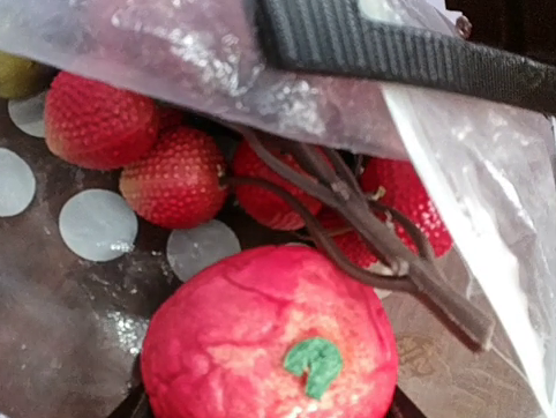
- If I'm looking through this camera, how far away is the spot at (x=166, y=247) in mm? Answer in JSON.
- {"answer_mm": 137}
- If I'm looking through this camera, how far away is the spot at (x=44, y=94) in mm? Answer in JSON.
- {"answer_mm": 145}
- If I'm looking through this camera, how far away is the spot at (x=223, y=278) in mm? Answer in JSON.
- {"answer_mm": 79}
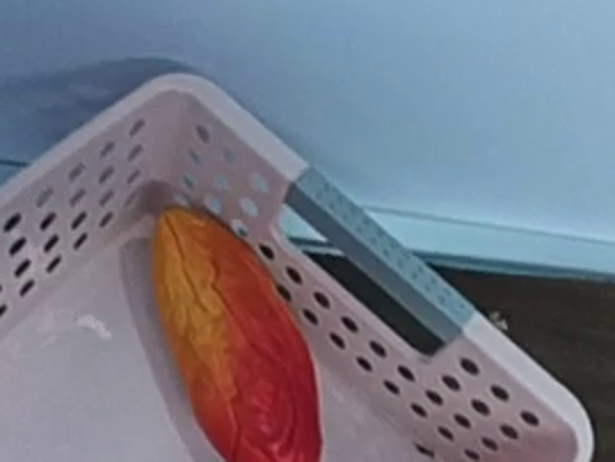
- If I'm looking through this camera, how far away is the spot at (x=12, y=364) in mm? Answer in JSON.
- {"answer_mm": 295}
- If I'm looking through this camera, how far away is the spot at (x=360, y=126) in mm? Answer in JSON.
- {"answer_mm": 346}
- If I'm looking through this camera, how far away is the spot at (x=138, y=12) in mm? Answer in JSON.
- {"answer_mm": 285}
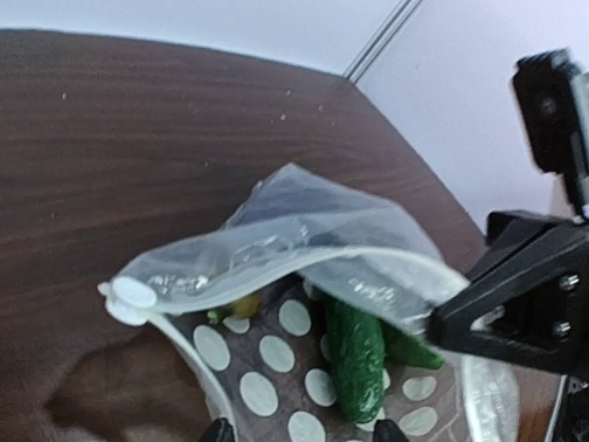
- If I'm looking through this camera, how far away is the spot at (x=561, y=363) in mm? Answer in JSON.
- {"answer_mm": 139}
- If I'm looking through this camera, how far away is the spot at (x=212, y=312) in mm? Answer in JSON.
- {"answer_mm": 249}
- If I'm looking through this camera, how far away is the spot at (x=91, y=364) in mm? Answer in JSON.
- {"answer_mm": 192}
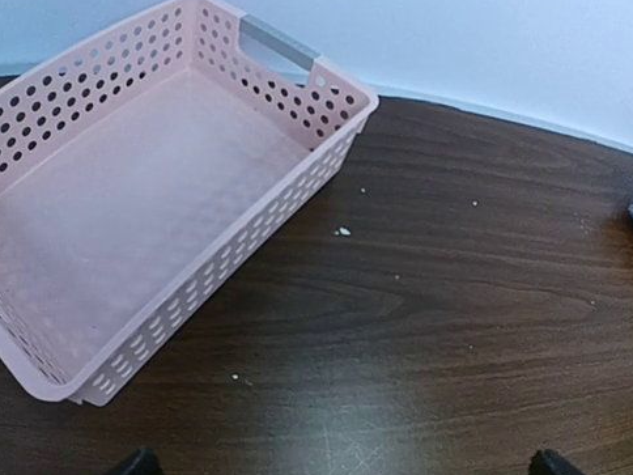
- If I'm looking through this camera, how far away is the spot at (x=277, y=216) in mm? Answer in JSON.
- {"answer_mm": 310}
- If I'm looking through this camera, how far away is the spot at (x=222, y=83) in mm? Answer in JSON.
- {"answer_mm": 397}
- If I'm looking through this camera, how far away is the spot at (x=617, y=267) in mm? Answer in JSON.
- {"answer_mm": 398}
